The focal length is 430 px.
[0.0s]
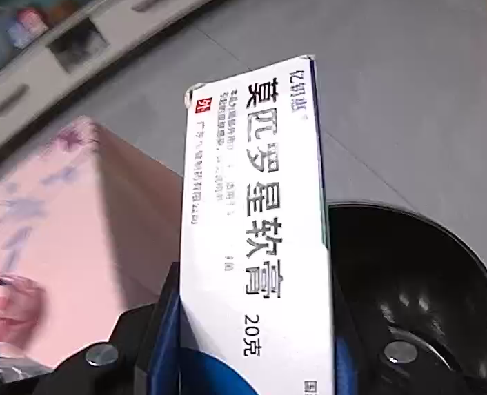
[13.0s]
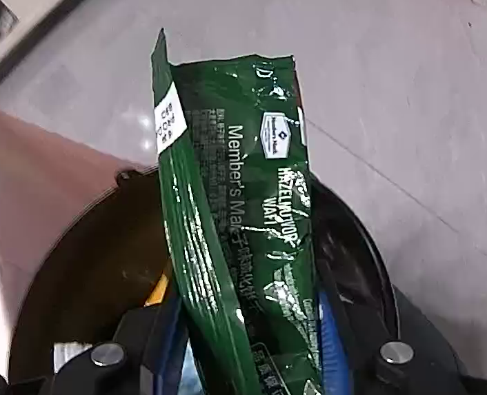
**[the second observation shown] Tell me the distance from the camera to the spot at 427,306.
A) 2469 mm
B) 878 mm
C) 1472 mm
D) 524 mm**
D

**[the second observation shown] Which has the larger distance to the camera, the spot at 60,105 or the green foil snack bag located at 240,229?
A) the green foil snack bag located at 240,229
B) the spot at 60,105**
B

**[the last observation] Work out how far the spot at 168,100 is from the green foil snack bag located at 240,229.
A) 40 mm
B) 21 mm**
A

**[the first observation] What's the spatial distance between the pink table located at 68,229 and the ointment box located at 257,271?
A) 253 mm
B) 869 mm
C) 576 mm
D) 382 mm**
D

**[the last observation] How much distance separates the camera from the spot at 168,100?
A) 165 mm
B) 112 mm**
B

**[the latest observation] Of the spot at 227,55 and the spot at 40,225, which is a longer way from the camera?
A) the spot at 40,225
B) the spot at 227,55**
B

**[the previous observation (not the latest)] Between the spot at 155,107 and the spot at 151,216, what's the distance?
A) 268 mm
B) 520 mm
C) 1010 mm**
C

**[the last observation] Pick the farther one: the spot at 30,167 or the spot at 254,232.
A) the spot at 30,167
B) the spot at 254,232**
A

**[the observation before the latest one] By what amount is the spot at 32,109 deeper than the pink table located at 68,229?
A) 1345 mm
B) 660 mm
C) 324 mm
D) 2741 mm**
A

